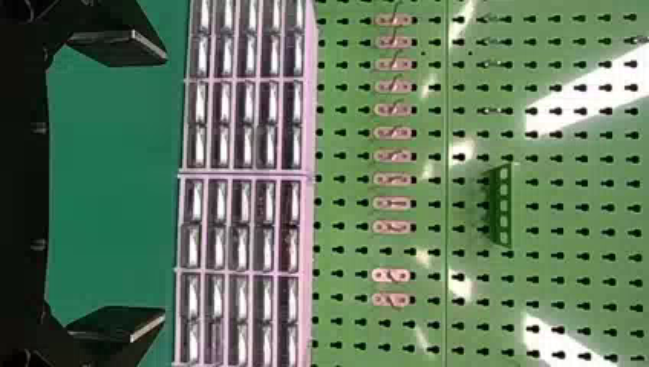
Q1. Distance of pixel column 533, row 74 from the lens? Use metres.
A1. roughly 0.69 m

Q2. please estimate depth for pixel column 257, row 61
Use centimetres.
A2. roughly 57 cm

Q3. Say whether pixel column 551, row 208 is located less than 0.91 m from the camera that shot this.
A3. yes

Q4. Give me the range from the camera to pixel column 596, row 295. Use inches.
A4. roughly 26 in

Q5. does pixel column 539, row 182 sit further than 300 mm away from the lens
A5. yes

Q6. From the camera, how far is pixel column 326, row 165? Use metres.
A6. roughly 0.71 m

